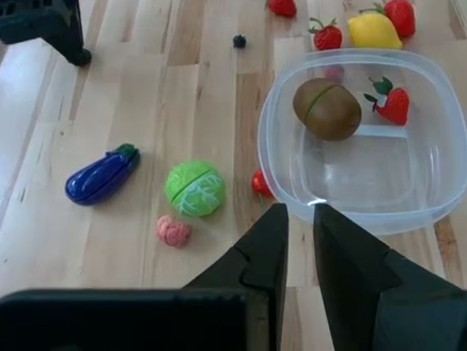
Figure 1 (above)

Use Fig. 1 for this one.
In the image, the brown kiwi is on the right.
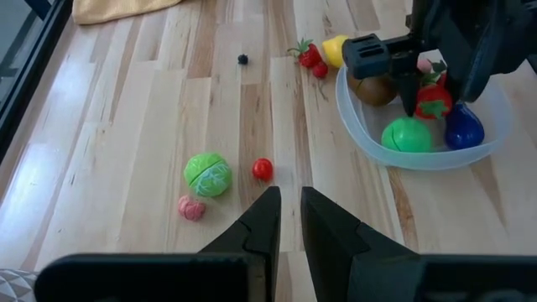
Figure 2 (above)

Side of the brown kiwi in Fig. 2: right.
